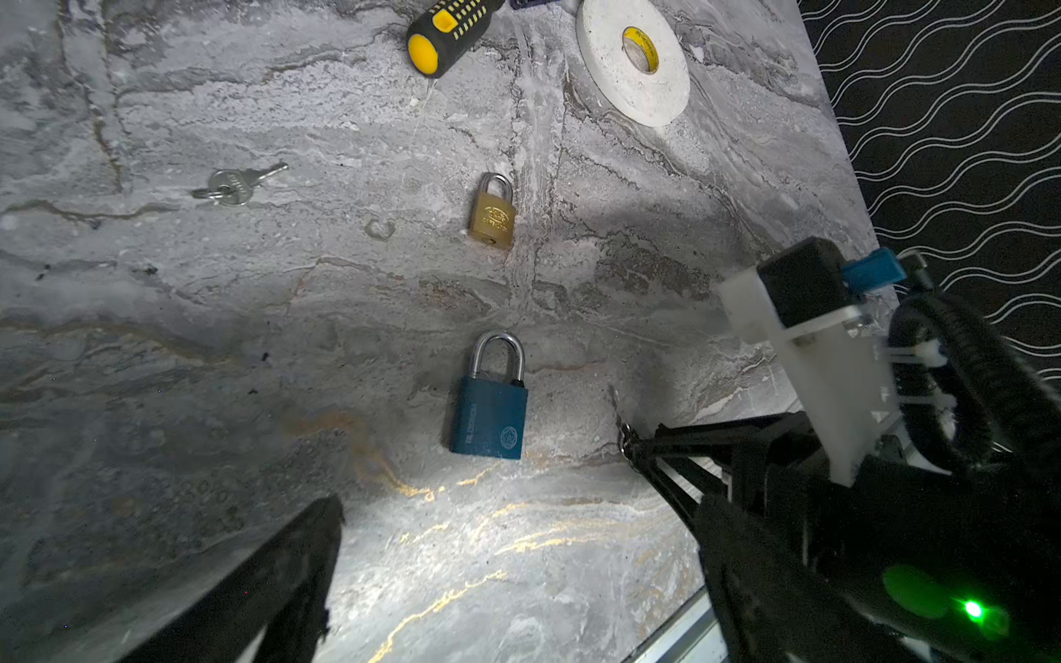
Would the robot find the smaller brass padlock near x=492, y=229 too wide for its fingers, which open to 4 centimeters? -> No
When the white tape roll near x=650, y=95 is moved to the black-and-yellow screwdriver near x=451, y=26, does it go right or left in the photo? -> left
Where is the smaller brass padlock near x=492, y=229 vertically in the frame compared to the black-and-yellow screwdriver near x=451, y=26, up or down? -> down
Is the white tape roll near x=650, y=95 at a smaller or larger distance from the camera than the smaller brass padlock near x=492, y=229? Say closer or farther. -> farther
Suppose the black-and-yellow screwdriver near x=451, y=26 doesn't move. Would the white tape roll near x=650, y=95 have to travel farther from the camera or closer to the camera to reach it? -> closer
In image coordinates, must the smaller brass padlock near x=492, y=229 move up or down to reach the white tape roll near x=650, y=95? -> up
